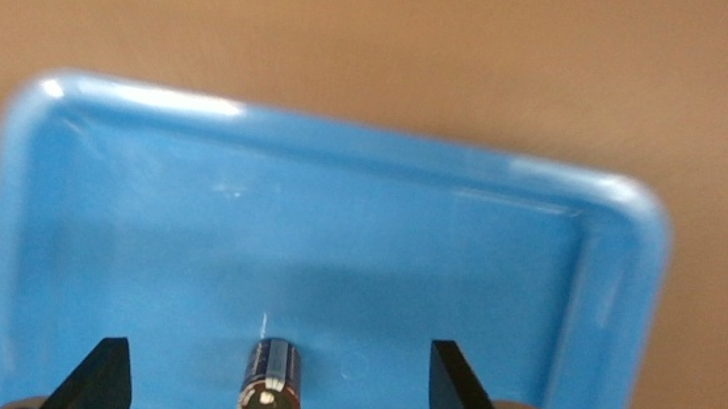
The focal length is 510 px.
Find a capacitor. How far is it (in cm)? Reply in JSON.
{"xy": [270, 387], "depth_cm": 23.3}
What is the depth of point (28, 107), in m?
0.237
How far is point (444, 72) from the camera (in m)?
0.265
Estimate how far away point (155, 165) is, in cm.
26.5
